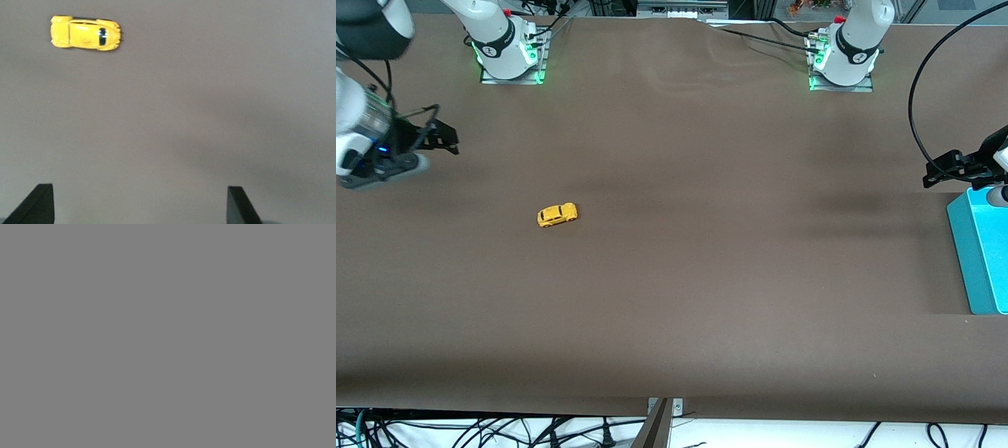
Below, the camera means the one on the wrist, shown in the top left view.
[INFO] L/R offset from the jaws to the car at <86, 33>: Left 10 cm.
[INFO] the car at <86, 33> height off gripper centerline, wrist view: Up 10 cm.
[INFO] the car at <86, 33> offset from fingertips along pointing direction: 27 cm.
